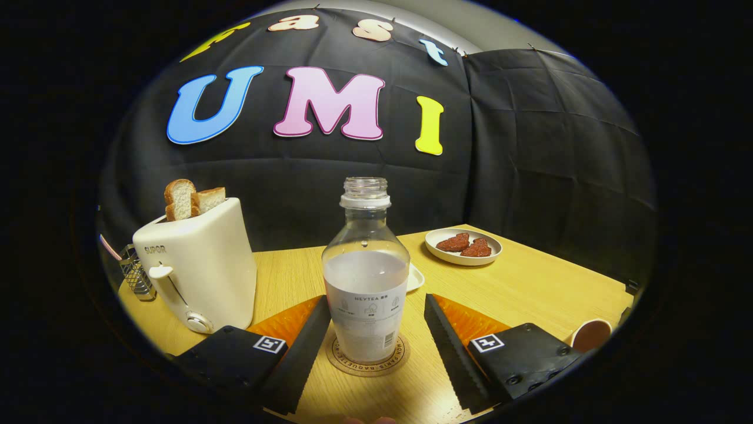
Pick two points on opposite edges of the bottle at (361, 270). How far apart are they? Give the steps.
Actual span ≈ 5.5 cm
Opposite edges: (323, 270), (409, 270)
Span in pixels = 409 - 323 = 86 px
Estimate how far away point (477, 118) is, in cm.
84.4
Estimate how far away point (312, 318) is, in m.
0.10
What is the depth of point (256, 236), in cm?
43.5
